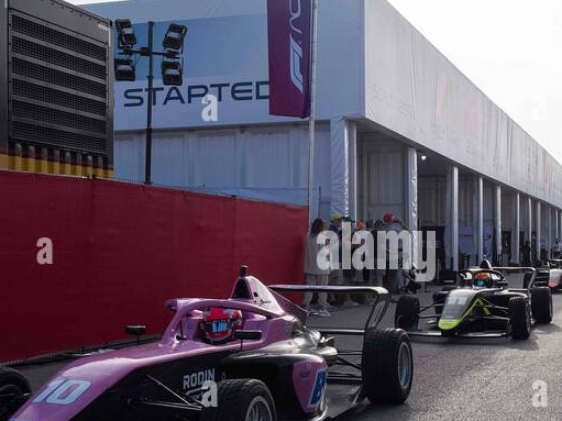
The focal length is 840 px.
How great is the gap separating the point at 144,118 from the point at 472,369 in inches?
820

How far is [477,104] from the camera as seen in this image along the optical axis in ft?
120

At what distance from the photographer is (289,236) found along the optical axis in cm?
1737

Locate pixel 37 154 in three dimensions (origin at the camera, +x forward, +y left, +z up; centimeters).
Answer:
(1465, 396, 88)

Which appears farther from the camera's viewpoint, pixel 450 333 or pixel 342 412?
pixel 450 333

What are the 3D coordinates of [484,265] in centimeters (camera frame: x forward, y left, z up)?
(1308, -323, -87)

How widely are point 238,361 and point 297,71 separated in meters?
13.7

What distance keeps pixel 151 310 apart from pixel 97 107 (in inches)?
213

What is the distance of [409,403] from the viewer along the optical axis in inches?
270

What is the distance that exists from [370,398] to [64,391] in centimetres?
303

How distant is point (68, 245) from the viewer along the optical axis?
1040cm

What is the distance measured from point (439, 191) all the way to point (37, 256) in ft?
114

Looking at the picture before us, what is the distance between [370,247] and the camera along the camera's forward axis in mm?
21263

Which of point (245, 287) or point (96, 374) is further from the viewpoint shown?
point (245, 287)

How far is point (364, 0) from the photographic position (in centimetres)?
2342

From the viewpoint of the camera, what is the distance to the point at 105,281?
10965 millimetres

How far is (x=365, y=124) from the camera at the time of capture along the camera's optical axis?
2458cm

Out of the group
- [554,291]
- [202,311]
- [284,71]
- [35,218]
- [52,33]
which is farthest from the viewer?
[554,291]

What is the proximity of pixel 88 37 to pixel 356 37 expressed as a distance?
935 cm

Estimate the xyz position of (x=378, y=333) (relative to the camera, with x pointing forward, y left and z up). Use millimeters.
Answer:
(6689, -792, -994)

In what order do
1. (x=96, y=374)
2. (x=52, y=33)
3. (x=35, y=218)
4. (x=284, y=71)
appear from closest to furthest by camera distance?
1. (x=96, y=374)
2. (x=35, y=218)
3. (x=52, y=33)
4. (x=284, y=71)

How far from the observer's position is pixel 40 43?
14.7 meters

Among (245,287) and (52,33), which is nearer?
(245,287)
